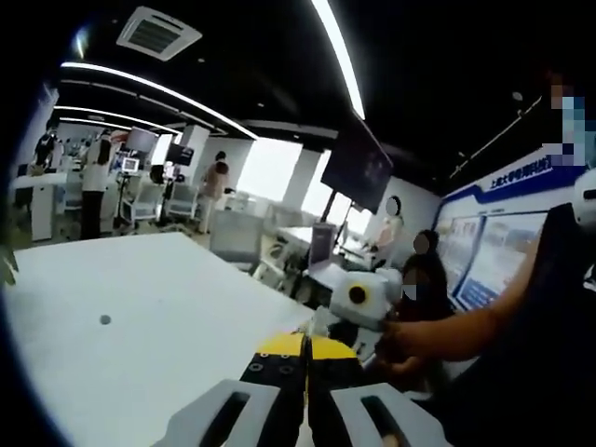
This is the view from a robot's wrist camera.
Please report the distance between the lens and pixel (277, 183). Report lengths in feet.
approximately 16.0 ft

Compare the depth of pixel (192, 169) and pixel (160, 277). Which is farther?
pixel (192, 169)

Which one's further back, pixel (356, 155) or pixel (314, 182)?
pixel (314, 182)

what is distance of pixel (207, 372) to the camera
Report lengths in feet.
approximately 1.1 ft

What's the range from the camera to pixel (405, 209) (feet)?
approximately 12.6 ft

